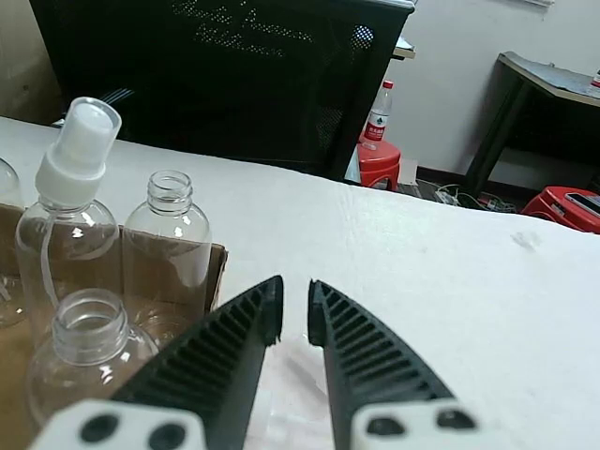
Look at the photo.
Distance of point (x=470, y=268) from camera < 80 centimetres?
Yes.
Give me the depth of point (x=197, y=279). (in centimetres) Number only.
23.1
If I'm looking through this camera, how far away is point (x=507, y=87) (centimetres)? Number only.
212.5
